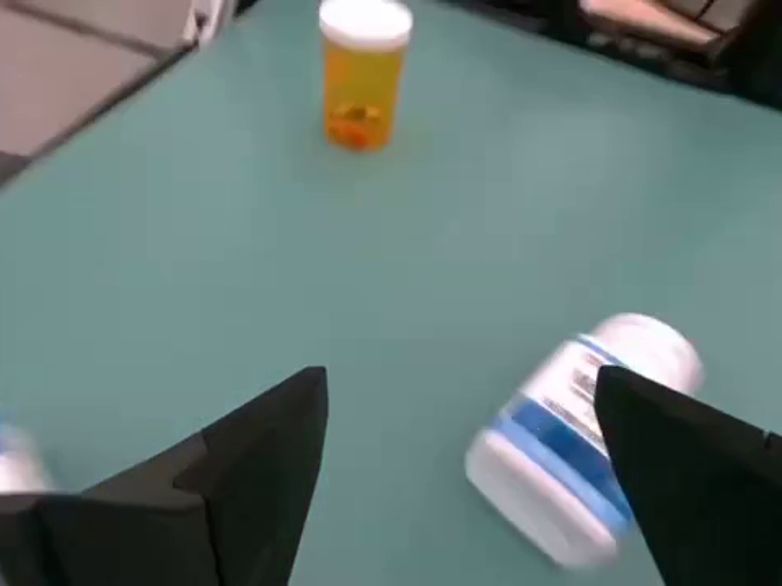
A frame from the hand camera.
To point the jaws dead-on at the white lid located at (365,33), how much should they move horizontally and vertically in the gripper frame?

Left by 3 cm / up by 8 cm.

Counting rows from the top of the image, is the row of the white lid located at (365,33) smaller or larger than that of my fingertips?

Smaller.

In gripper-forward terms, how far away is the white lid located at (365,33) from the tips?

18 cm.

